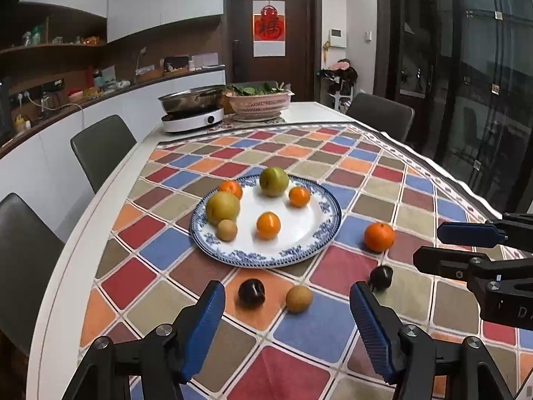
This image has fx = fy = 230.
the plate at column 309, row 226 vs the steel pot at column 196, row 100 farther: the steel pot
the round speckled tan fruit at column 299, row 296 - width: 25 millimetres
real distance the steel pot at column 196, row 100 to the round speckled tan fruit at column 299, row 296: 745 millimetres
